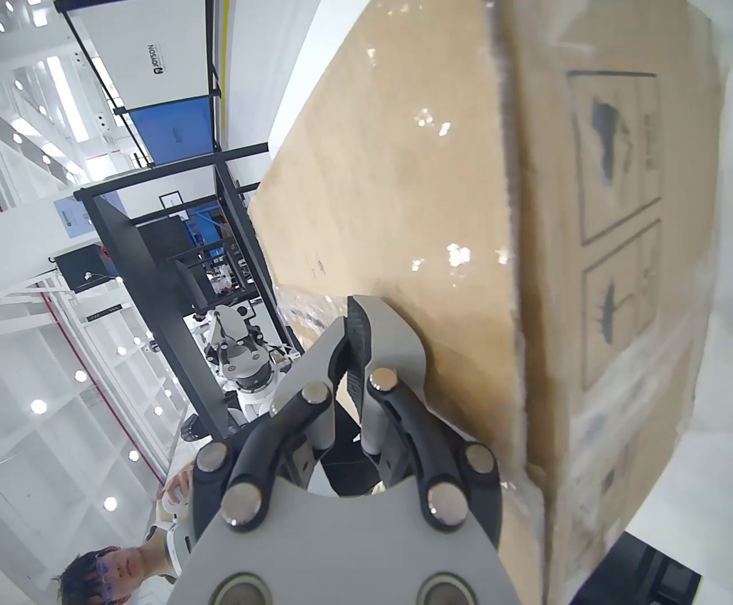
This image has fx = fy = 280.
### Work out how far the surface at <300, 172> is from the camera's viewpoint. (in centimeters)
16.0 cm

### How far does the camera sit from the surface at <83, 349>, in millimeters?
3918 mm

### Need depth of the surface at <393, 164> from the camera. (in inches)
3.5 in

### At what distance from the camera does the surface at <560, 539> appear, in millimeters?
92 mm

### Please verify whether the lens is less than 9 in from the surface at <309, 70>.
No

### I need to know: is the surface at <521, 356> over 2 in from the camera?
Yes

